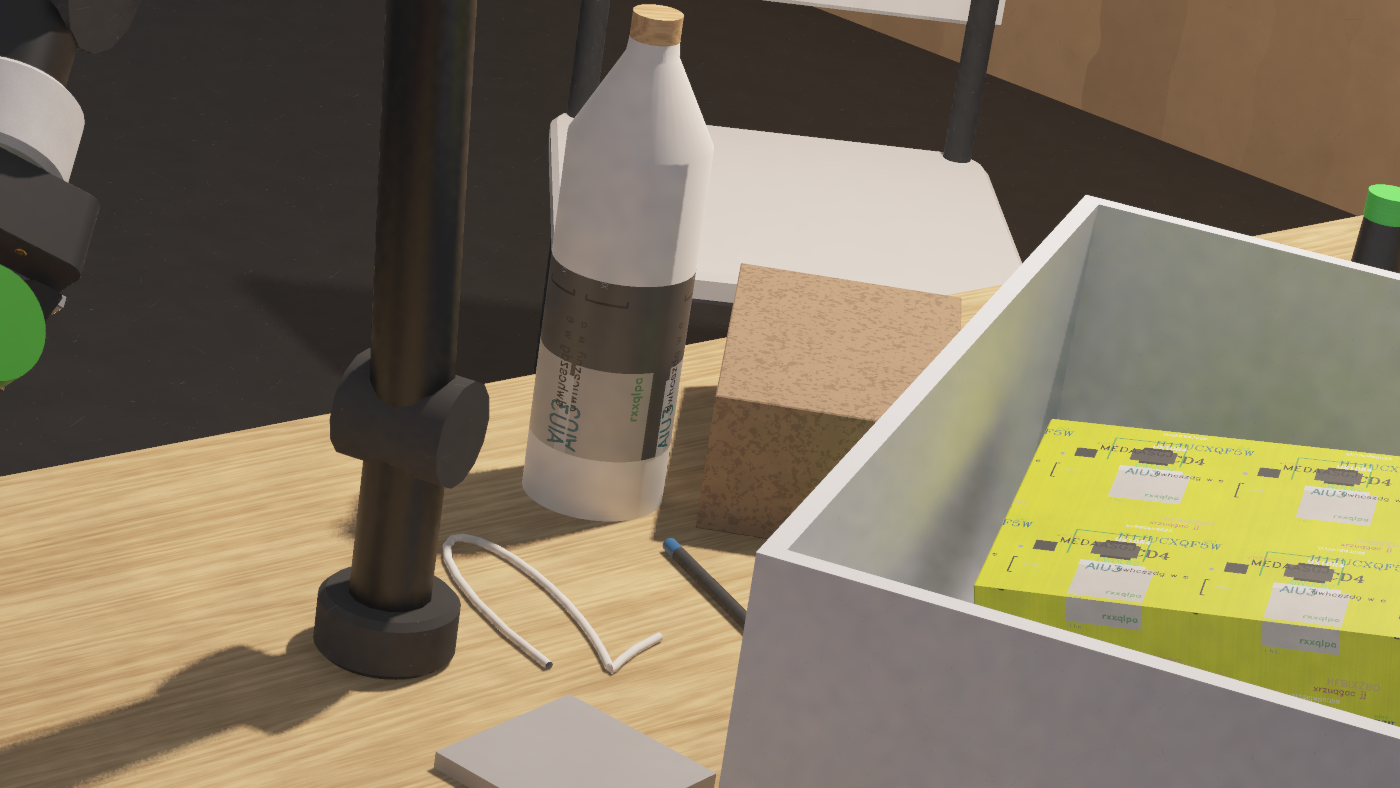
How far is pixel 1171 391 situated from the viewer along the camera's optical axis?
81.40 inches

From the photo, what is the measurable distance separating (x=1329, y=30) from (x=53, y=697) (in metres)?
3.36

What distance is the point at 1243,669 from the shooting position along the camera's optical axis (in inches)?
69.00

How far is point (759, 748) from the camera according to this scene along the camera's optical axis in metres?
1.56

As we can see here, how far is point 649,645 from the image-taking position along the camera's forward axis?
190.4 centimetres

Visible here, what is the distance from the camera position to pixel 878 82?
5.11m

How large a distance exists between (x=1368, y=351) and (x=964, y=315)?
489 mm

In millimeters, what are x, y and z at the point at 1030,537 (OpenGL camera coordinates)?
(179, -78, -1820)

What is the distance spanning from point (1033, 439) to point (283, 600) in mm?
470

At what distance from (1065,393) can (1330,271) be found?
187mm

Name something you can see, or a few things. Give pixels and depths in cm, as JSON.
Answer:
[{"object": "bottle", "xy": [620, 284], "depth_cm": 199.0}, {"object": "box", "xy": [807, 385], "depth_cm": 205.9}]

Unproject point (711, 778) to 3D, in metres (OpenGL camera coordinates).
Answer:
(0.006, -0.202, -1.764)

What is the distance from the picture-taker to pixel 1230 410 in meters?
2.06

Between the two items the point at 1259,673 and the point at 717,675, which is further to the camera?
the point at 717,675

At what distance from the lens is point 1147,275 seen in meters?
2.05

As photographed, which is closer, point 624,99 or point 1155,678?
point 1155,678

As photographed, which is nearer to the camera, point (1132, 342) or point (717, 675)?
point (717, 675)

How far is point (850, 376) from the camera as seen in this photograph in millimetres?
2082
